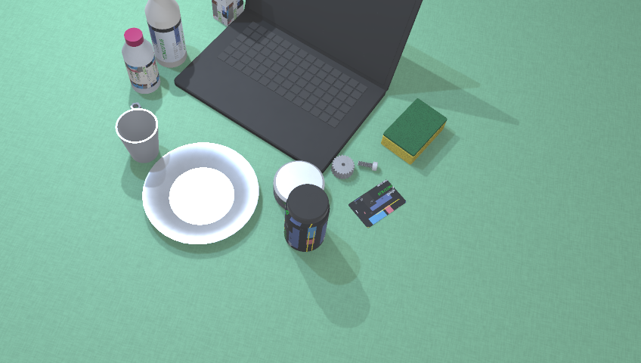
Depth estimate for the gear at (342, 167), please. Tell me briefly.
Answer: Close to 1123 mm.
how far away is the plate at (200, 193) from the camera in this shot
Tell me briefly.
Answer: I'd say 1096 mm.
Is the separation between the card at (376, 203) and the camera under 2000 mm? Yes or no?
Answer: yes
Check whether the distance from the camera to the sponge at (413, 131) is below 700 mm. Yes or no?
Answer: no
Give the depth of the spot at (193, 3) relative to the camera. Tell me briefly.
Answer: Close to 1301 mm.
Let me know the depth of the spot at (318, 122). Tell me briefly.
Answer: Maybe 1171 mm.
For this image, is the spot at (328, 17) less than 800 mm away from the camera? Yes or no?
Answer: no
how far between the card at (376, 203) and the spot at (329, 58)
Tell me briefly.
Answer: About 309 mm, straight-line.
